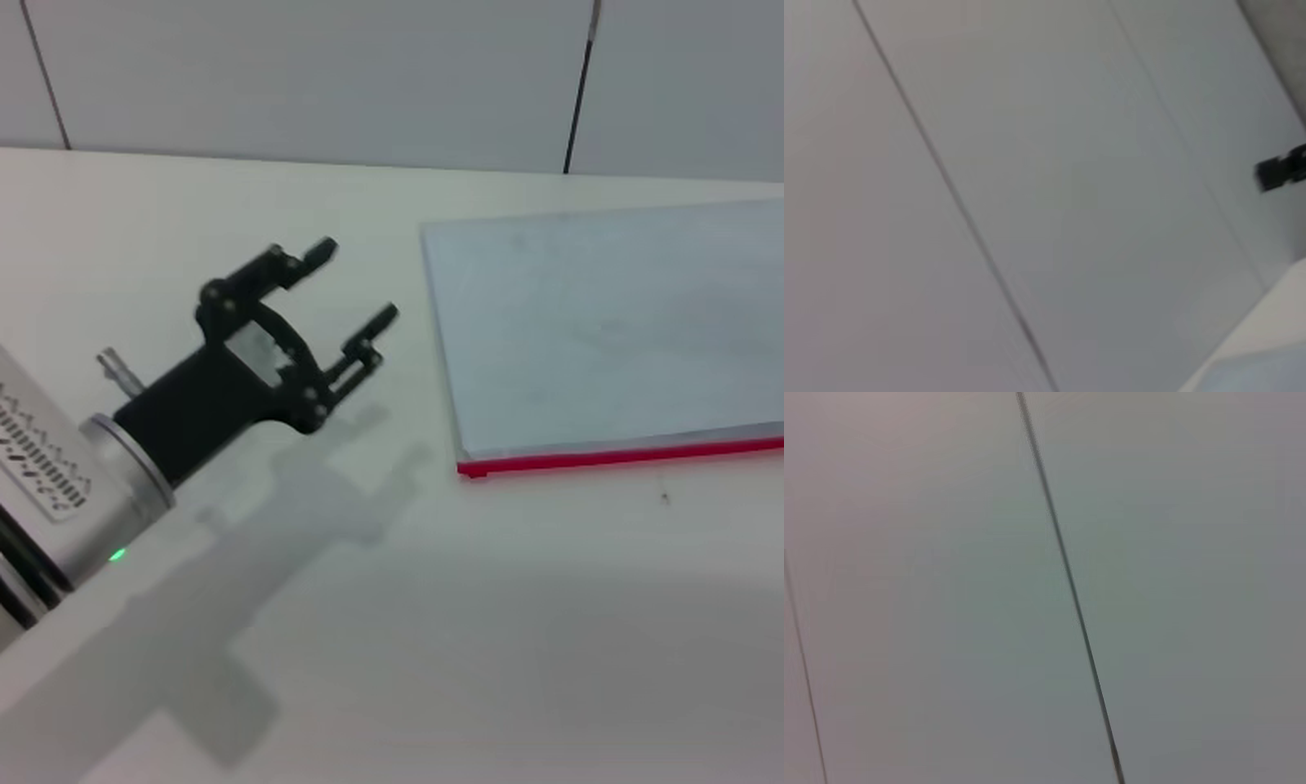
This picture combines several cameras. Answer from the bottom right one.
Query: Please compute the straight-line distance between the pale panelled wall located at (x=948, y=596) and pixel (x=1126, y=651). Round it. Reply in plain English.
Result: ~19 centimetres
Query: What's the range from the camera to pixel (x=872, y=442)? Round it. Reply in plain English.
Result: Approximately 54 centimetres.
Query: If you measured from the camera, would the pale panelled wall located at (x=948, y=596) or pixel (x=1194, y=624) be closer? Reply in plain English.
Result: The nearer one is pixel (x=1194, y=624).
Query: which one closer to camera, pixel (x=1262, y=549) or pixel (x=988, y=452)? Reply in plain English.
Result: Looks like pixel (x=1262, y=549).
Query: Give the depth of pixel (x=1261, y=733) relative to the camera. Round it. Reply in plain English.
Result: Roughly 37 centimetres from the viewpoint.
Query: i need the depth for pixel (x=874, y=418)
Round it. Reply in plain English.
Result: 53 centimetres or so.
